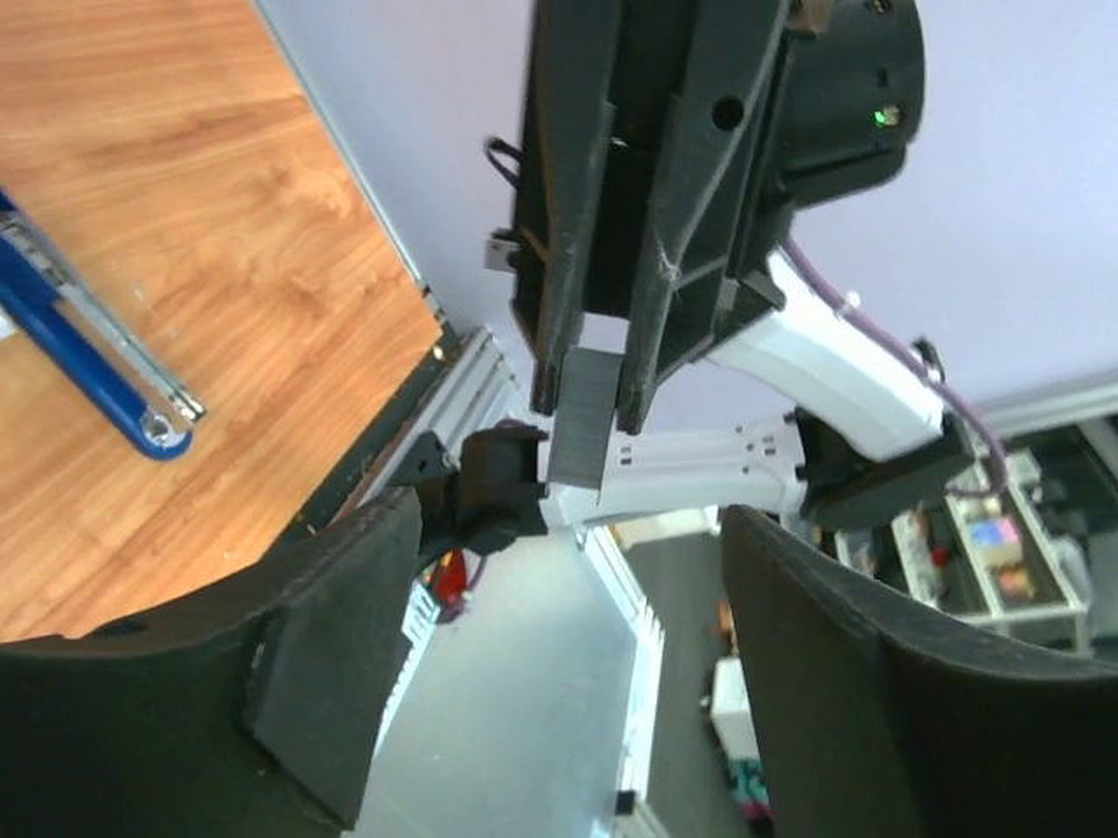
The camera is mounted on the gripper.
Tip to tip, the silvery-grey rectangular staple block measures about 3.1 cm.
The width across the silvery-grey rectangular staple block works out to 1.2 cm.
The depth of the silvery-grey rectangular staple block is 14.9 cm.
